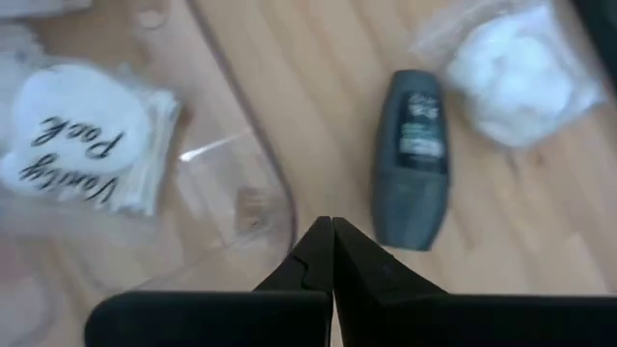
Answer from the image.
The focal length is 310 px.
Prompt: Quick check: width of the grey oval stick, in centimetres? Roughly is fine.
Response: The real width of the grey oval stick is roughly 4 cm.

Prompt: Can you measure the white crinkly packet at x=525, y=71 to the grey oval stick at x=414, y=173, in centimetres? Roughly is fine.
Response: Between the white crinkly packet and the grey oval stick, the distance is 10 cm.

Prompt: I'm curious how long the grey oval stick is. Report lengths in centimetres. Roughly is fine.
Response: The longest visible dimension of the grey oval stick is 11 cm.

